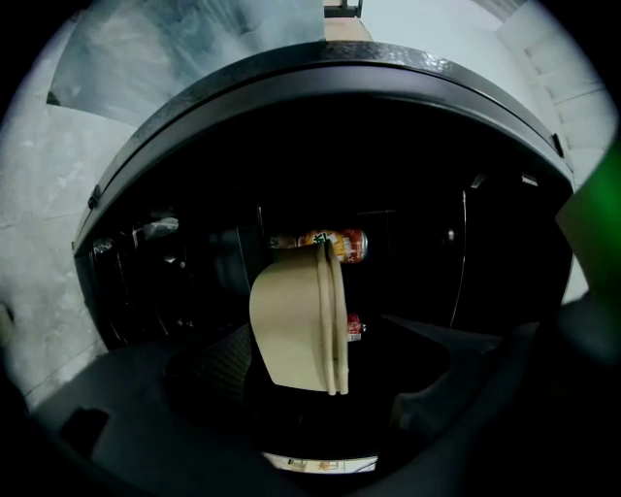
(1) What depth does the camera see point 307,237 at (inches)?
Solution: About 10.5 in from the camera.
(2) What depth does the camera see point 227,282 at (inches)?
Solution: About 15.3 in from the camera.
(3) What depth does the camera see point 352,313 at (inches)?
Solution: About 11.4 in from the camera.
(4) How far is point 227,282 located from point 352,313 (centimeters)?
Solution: 34.9 cm
